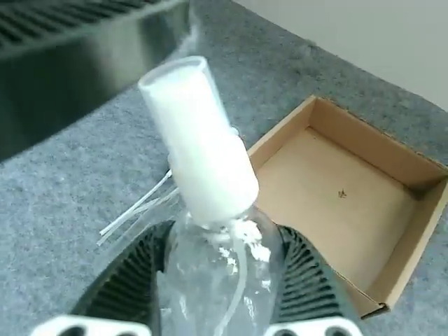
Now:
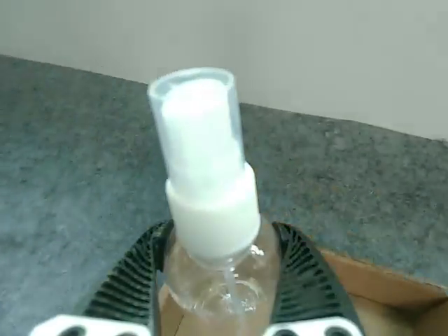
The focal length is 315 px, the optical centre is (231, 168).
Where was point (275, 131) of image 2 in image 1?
[362, 84]
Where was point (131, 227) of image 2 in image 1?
[255, 99]
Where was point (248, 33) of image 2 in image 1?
[374, 10]
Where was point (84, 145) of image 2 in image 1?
[231, 47]
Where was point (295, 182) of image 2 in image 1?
[368, 114]
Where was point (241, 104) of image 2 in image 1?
[343, 61]
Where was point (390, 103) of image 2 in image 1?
out of view
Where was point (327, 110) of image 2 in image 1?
[404, 83]
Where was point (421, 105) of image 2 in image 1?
out of view
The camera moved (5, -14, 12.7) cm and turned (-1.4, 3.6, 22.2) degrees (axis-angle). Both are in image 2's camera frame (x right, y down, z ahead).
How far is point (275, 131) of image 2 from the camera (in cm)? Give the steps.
In image 1: (362, 84)
Lens distortion: small
With the camera's turn undone = (362, 84) rotated by (1.4, -3.6, -22.2) degrees = (299, 38)
Disparity in y = 38 - 131 = -93 px
Pixels from centre = 38 - 168 = -130 px
Depth = (focal length * move down - pixels from centre * move ahead) / disparity = (315 * (-14) - (-130) * 12.7) / (-93) = (-4410 - (-1651)) / (-93) = -2759 / (-93) = 29.7 cm
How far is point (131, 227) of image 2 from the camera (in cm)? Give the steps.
In image 1: (255, 99)
Lens distortion: small
With the camera's turn undone = (255, 99) rotated by (1.4, -3.6, -22.2) degrees = (206, 91)
Disparity in y = 91 - 227 = -136 px
Pixels from centre = 91 - 168 = -77 px
Depth = (focal length * move down - pixels from centre * move ahead) / disparity = (315 * (-14) - (-77) * 12.7) / (-136) = (-4410 - (-977.9)) / (-136) = -3432.1 / (-136) = 25.2 cm
